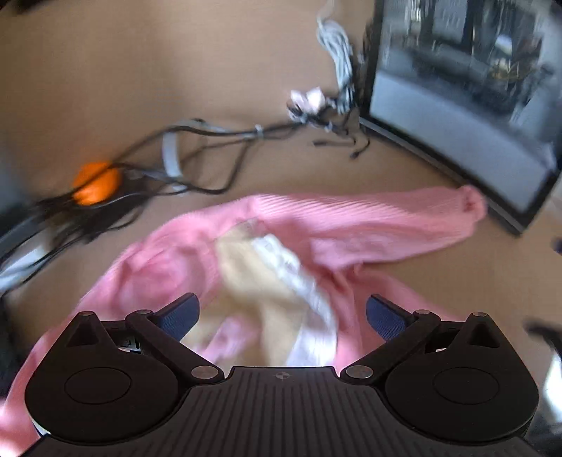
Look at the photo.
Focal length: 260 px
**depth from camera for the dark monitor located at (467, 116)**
28.3 centimetres.

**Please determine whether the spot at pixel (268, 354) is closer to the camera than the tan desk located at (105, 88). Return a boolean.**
True

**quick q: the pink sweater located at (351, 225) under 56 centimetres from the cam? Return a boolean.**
True

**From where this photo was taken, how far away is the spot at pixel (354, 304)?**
21.1 centimetres.

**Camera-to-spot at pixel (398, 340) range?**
7.4 centimetres.

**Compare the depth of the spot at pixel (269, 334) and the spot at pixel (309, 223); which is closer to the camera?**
The spot at pixel (269, 334).

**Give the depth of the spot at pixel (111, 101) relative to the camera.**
25.4 centimetres.

